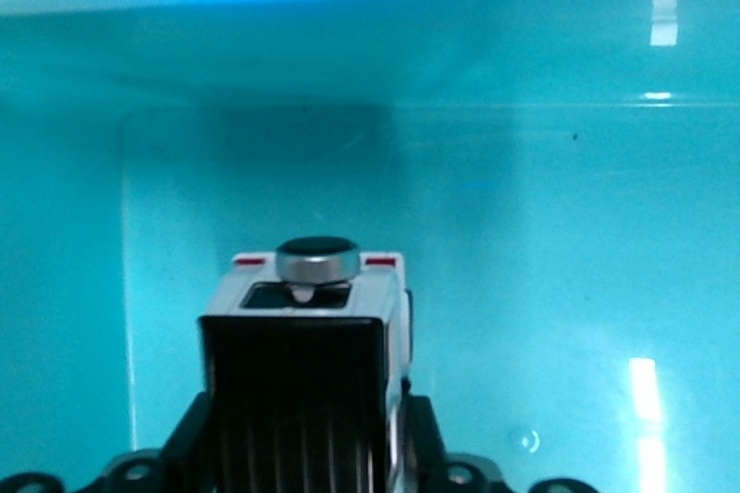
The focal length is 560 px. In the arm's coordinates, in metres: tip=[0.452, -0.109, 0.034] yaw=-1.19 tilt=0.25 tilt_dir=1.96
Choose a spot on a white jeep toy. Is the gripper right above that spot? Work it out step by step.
White jeep toy: at (305, 336)
Where the gripper would land: (316, 424)
Gap right in the image ≈ 0.010 m
Gap up in the image ≈ 0.039 m
Image right, in the arm's axes = (cos(yaw), sin(yaw)) = (cos(-1.19), sin(-1.19)) = (0.372, -0.928)
Image up, in the arm's axes = (-sin(yaw), cos(yaw)) = (0.928, 0.372)
Move = gap right * image right + gap up * image up = 0.010 * (0.372, -0.928) + 0.039 * (0.928, 0.372) = (0.040, 0.005) m
New position = tip + move = (0.452, -0.109) + (0.040, 0.005) = (0.492, -0.104) m
Distance to move = sqrt(0.040^2 + 0.005^2) = 0.040 m
Lined up (within 0.02 m)? 0.040 >= 0.02, so no
